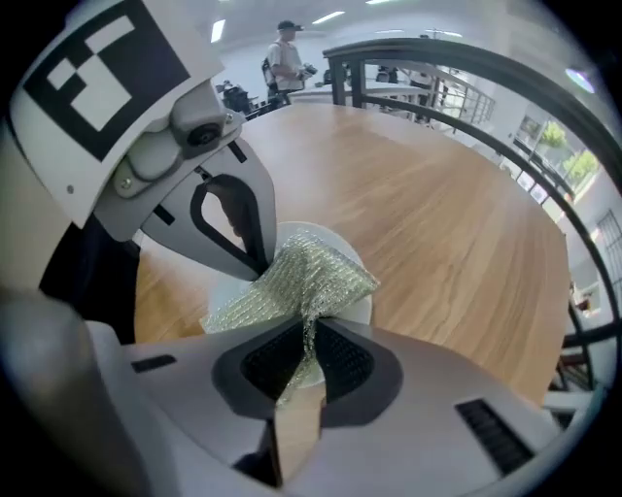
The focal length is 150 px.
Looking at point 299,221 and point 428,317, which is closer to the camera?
point 428,317

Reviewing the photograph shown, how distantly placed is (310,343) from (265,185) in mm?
132

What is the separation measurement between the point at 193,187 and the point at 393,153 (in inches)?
11.85

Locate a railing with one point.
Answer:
(457, 69)

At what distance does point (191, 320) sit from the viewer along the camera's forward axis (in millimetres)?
136

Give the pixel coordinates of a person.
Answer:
[287,60]

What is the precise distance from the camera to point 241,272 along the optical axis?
0.380 feet

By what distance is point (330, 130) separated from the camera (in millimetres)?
317

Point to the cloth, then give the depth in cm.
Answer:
(312, 276), 12.4 cm

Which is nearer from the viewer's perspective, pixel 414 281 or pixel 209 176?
pixel 209 176

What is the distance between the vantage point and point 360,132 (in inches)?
11.43

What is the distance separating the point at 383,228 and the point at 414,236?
0.117 ft

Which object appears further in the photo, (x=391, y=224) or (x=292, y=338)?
(x=391, y=224)

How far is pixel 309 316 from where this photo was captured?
10.8 cm

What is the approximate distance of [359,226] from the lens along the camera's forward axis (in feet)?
0.527

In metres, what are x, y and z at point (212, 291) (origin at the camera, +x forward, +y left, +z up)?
(0.147, 0.117, -0.055)

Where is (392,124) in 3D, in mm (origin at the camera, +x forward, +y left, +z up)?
(302, -217, 329)

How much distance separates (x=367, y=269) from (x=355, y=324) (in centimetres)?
6.2

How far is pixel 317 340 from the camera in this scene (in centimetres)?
9.7

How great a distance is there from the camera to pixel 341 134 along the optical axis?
296 millimetres
